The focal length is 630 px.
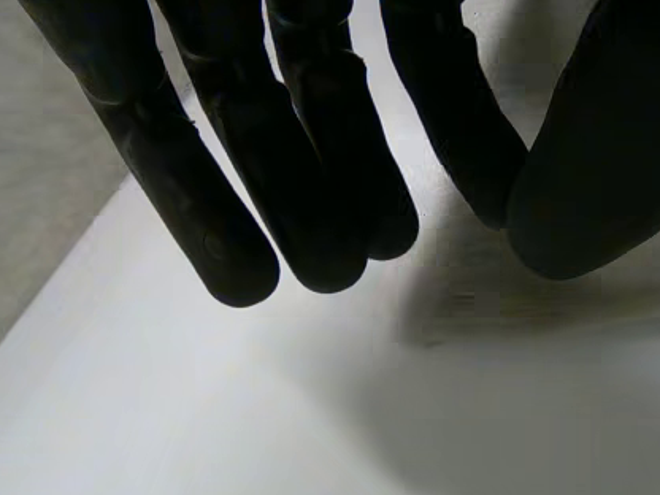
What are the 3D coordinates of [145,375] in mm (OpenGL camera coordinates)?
(-90, -63, -314)

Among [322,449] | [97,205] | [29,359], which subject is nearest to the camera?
[322,449]

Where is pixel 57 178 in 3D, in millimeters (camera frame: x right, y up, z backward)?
(-229, 57, -561)

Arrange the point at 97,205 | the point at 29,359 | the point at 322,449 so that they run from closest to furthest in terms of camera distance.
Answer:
the point at 322,449, the point at 29,359, the point at 97,205

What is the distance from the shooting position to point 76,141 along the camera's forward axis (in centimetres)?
56.6

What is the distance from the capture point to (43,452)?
342 mm

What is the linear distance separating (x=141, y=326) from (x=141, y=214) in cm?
15.3

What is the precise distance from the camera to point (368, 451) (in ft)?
0.602

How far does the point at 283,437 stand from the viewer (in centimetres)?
21.3

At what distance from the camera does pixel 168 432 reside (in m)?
0.265

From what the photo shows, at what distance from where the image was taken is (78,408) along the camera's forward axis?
1.133ft

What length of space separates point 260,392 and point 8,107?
1.353 ft

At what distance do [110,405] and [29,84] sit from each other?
33.4 centimetres

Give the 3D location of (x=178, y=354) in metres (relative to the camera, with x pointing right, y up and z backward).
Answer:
(-0.071, -0.051, -0.301)

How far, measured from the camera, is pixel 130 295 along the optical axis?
15.51 inches

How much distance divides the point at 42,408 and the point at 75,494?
0.110 metres

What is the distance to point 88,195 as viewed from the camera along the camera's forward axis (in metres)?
0.575

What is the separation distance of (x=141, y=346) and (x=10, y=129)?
296mm

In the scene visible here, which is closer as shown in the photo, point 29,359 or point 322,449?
point 322,449

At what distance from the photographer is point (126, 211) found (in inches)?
20.37

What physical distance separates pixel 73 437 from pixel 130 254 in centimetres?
14.9

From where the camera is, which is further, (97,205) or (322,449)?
(97,205)
